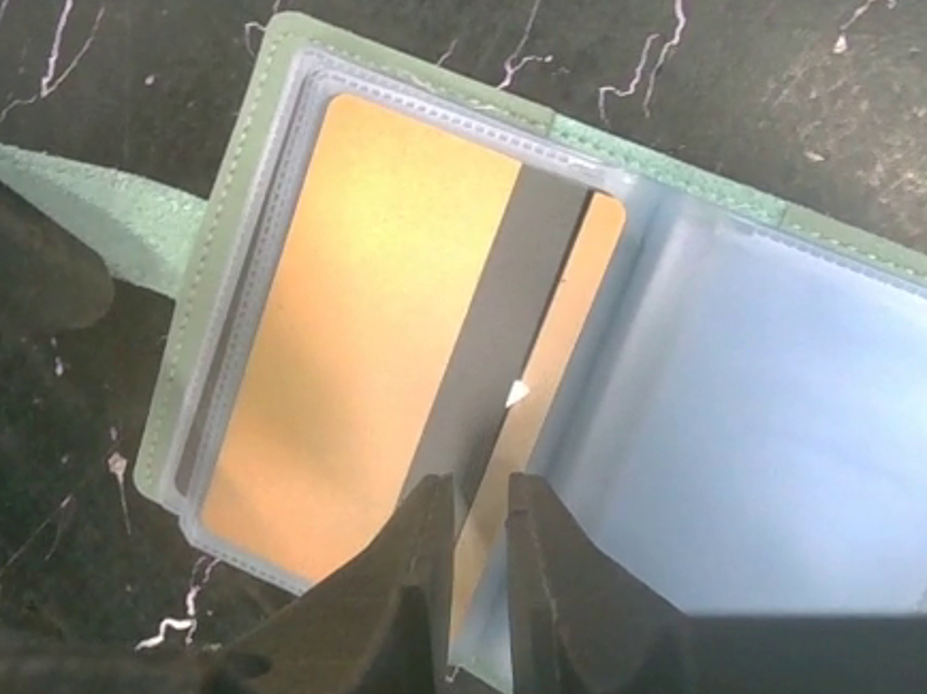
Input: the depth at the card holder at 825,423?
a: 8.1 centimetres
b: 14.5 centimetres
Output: b: 14.5 centimetres
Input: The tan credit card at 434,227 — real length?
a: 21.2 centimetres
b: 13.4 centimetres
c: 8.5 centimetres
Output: c: 8.5 centimetres
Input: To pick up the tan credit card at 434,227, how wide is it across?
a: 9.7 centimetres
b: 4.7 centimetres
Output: b: 4.7 centimetres
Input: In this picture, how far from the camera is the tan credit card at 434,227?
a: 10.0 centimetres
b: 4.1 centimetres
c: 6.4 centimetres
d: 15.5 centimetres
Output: d: 15.5 centimetres
